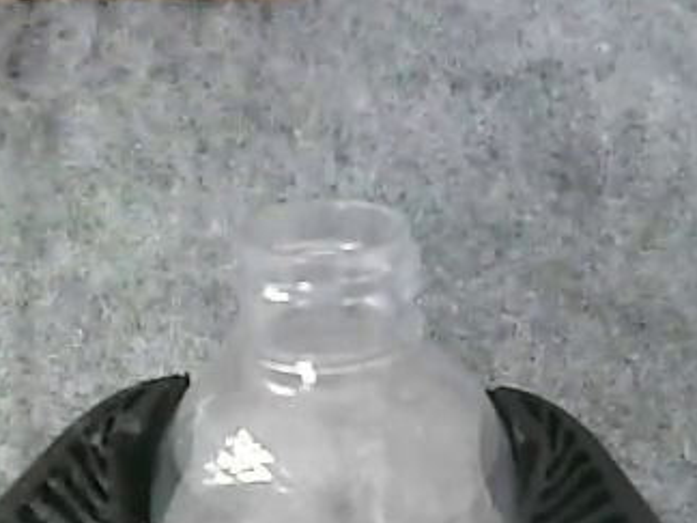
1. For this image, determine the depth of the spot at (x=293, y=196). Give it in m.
0.189 m
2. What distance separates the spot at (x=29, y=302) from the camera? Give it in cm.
19.3 cm
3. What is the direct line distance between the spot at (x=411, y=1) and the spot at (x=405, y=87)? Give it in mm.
17 mm
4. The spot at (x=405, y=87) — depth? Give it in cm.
18.9 cm
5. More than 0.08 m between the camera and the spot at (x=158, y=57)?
yes
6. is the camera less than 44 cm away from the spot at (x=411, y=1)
yes
